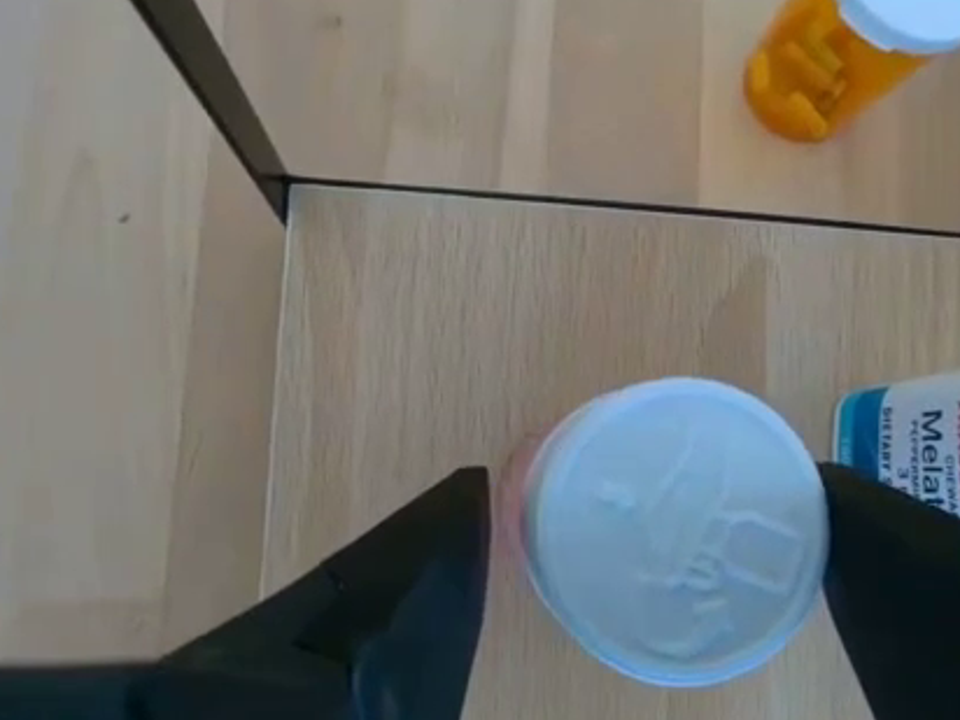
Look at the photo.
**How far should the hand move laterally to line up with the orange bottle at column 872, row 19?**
The horizontal offset in the image from the tool tip to the orange bottle at column 872, row 19 is 5.9 centimeters right.

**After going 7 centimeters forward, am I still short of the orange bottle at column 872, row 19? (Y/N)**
Y

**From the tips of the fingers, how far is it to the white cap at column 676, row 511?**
Right now, the white cap at column 676, row 511 is 1.9 centimeters from the gripper tips.

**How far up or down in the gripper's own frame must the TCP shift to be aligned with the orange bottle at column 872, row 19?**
The up/down move of the end effector in its own frame that lines it up with the orange bottle at column 872, row 19 is 7.4 centimeters up.

